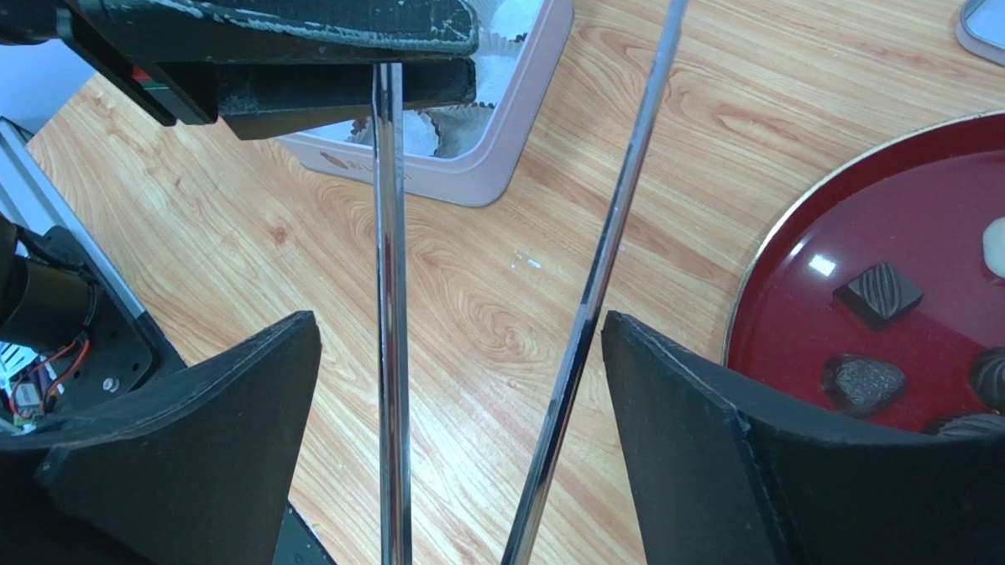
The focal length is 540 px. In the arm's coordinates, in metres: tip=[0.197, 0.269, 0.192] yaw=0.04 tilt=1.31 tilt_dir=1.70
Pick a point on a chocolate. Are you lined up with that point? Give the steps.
Chocolate: pixel (880, 295)
Where the gripper would land if lowered straight down: (555, 419)
Gap right in the picture ~ 0.164 m
Gap up in the picture ~ 0.048 m
Picture right, in the arm's axes = (cos(yaw), sin(yaw)) = (cos(0.04), sin(0.04)) = (0.999, 0.040)
Picture up, in the arm's axes = (-sin(yaw), cos(yaw)) = (-0.040, 0.999)
Move = gap right * picture right + gap up * picture up = 0.164 * (0.999, 0.040) + 0.048 * (-0.040, 0.999) = (0.162, 0.055) m
Target = tip + move = (0.197, 0.269) + (0.162, 0.055) = (0.359, 0.324) m
Length of the move = sqrt(0.162**2 + 0.055**2) = 0.171 m
Lined up (within 0.02 m)? 0.171 >= 0.02, so no
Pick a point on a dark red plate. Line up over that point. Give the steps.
Dark red plate: pixel (902, 210)
Where the gripper would land if lowered straight down: (555, 419)
Gap right in the picture ~ 0.191 m
Gap up in the picture ~ 0.098 m
Picture right, in the arm's axes = (cos(yaw), sin(yaw)) = (cos(0.04), sin(0.04)) = (0.999, 0.040)
Picture up, in the arm's axes = (-sin(yaw), cos(yaw)) = (-0.040, 0.999)
Move = gap right * picture right + gap up * picture up = 0.191 * (0.999, 0.040) + 0.098 * (-0.040, 0.999) = (0.187, 0.106) m
Target = tip + move = (0.197, 0.269) + (0.187, 0.106) = (0.384, 0.375) m
Length of the move = sqrt(0.187**2 + 0.106**2) = 0.215 m
Lined up already (within 0.02 m)? 0.215 >= 0.02, so no
